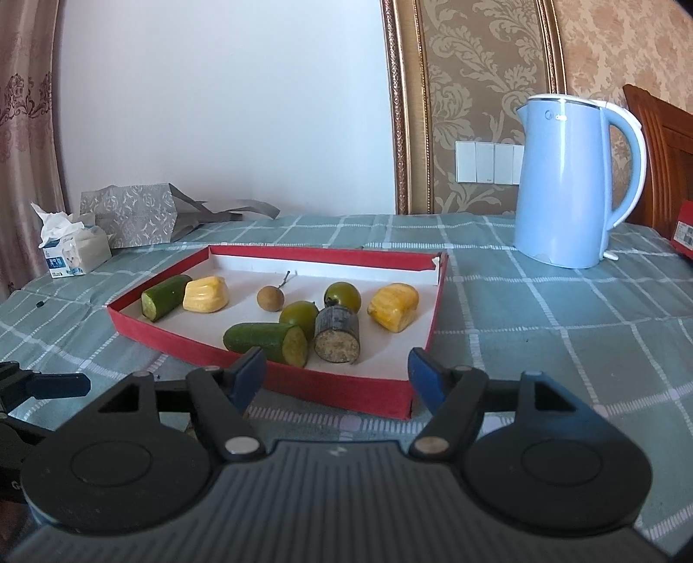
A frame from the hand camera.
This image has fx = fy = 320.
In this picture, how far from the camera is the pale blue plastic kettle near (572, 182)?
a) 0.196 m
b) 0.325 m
b
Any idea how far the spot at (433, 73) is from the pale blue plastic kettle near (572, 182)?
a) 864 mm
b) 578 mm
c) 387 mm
c
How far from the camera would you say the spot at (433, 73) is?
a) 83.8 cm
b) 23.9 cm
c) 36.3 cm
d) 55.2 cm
d
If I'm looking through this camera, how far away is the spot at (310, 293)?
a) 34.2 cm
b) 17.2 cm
a
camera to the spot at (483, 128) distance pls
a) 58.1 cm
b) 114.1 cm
a
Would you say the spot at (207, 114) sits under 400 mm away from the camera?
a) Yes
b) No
b
